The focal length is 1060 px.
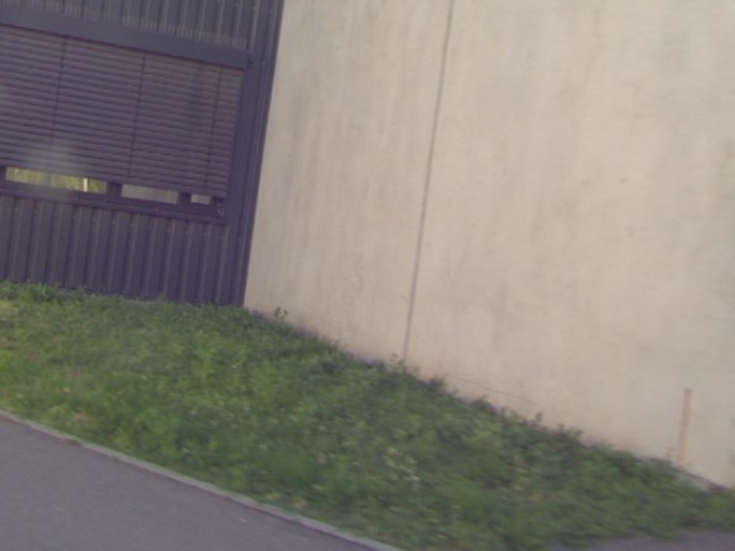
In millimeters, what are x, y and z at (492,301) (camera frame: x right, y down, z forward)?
(855, 165, 7847)

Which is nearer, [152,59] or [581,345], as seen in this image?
[581,345]

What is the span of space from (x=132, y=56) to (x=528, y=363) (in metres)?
5.49

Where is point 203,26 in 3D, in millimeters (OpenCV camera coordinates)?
(-1753, -2586, 11177)

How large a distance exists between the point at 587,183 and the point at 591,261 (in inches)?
19.1

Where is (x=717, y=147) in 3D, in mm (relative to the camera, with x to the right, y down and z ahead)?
(1878, -690, 6214)

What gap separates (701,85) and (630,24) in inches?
29.8

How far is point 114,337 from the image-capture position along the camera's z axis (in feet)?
26.8

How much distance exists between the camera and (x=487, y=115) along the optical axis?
8.08 metres

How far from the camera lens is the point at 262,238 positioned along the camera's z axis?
11456 mm

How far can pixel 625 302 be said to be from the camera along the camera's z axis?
6.72m

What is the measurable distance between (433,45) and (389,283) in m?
1.92

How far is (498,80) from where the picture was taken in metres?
8.00

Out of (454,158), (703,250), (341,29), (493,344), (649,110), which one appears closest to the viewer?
(703,250)

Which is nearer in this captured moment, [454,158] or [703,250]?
[703,250]

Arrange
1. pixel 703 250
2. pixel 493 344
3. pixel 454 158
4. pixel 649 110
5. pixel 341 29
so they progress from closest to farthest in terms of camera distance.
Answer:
1. pixel 703 250
2. pixel 649 110
3. pixel 493 344
4. pixel 454 158
5. pixel 341 29

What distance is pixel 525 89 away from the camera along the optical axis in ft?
25.3

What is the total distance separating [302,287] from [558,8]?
403cm

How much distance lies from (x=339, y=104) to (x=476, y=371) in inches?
131

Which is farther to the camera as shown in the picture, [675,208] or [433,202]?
[433,202]

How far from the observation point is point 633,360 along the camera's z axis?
21.7 feet

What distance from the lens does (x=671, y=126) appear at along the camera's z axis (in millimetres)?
6513

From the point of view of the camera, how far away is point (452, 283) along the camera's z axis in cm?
829
